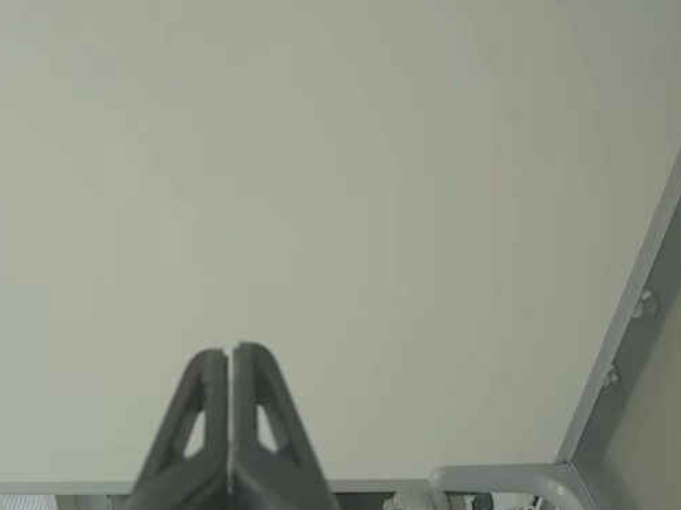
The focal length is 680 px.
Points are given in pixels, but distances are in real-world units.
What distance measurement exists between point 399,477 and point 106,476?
1.299 ft

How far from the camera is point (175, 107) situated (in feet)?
2.063

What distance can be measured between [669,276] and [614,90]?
11.38 inches

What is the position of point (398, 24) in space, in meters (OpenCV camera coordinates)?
(0.048, -0.205, 0.636)

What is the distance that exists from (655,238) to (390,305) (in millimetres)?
293

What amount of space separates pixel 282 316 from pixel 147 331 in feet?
0.507

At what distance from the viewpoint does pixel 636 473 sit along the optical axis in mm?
931

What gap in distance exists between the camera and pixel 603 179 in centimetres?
75.1

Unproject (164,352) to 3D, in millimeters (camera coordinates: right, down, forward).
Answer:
(-204, 113, 756)

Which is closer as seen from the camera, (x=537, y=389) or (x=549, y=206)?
(x=549, y=206)

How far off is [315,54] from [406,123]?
0.369ft

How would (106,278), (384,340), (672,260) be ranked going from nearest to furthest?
(106,278) → (384,340) → (672,260)

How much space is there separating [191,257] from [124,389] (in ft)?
0.655

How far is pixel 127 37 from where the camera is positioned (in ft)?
1.944

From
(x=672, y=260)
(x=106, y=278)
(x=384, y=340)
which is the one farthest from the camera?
(x=672, y=260)

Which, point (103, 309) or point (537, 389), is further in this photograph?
point (537, 389)

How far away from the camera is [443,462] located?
3.030 feet

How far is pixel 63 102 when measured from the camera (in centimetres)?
60.5

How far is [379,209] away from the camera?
28.36 inches

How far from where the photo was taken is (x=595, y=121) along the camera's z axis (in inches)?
28.29

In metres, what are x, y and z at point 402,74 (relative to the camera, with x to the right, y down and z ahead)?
(0.054, -0.166, 0.659)

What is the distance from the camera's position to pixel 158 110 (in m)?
0.627
